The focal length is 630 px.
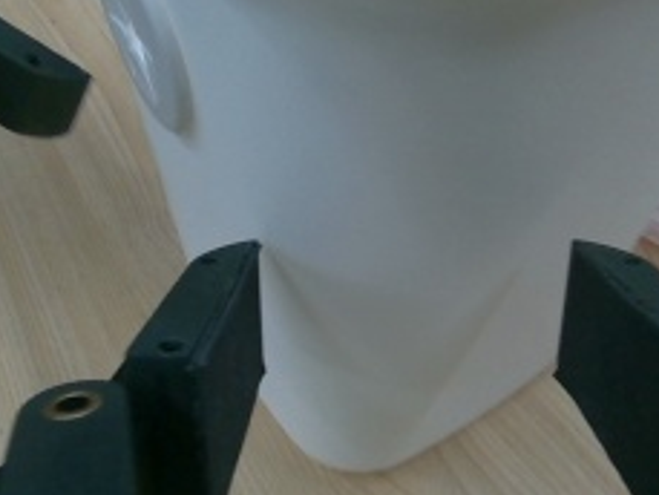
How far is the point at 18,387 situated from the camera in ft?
0.647

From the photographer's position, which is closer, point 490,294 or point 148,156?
point 490,294

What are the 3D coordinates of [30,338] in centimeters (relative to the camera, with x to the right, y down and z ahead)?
(-9.8, 3.0, 20.9)

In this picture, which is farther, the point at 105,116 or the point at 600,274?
the point at 105,116

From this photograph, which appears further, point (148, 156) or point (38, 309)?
point (148, 156)

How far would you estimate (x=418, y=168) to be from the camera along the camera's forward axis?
0.358 ft

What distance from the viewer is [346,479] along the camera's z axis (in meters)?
0.177

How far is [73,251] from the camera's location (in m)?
0.233

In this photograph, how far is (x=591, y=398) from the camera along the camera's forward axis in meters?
0.090

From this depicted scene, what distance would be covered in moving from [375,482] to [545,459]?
0.051m

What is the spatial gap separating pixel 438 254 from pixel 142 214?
0.504 feet

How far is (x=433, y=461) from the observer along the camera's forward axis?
0.590ft

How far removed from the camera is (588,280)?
91 mm

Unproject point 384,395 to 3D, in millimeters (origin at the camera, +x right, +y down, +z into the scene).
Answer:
(14, 37, 155)

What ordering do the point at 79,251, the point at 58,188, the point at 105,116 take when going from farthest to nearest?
1. the point at 105,116
2. the point at 58,188
3. the point at 79,251

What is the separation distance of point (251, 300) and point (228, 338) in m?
0.015

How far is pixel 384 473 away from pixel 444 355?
50 millimetres

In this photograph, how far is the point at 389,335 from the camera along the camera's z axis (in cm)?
13.9

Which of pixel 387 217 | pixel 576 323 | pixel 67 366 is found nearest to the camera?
pixel 576 323

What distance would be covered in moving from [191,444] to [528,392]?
0.488 ft

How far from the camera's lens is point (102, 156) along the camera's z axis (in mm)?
267

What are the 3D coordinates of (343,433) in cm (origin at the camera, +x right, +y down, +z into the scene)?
(0.4, 4.9, 16.6)
